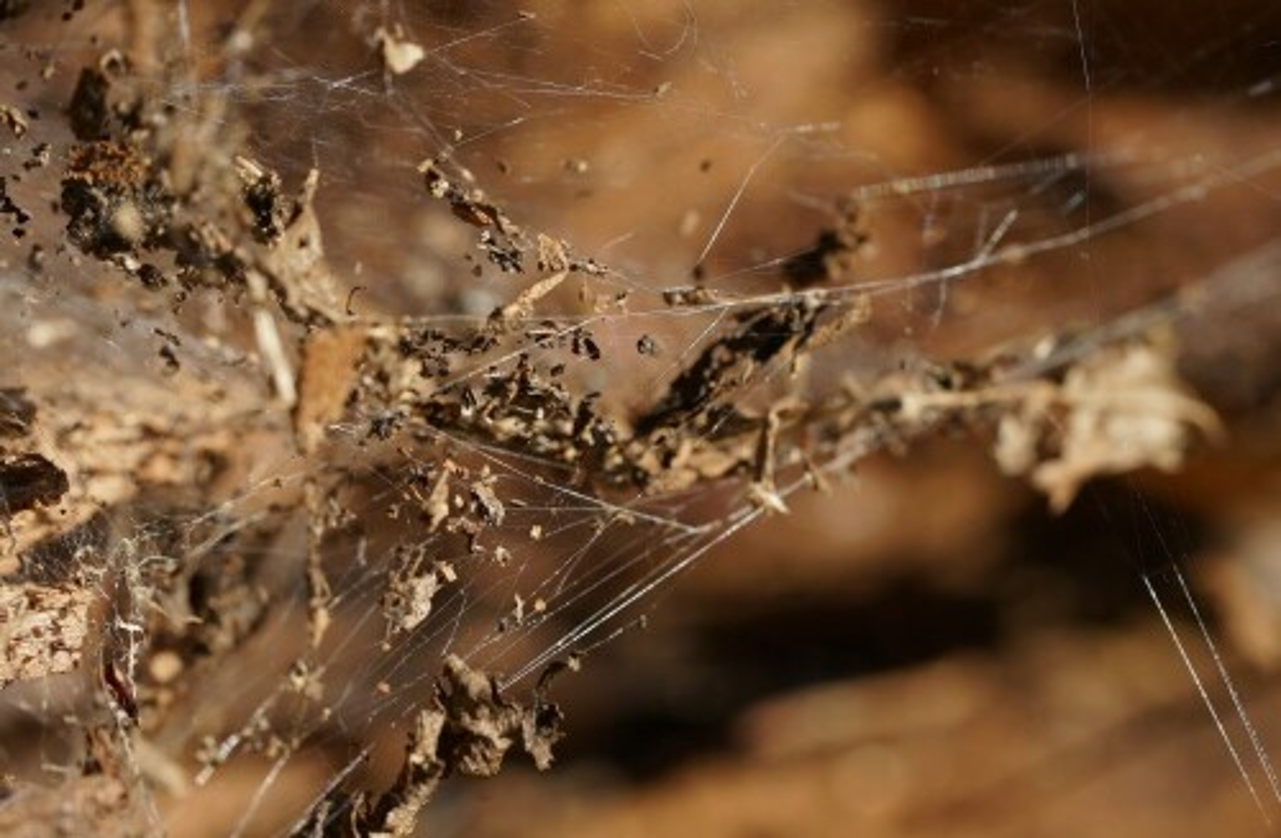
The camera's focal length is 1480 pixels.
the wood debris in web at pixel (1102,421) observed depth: 78 millimetres
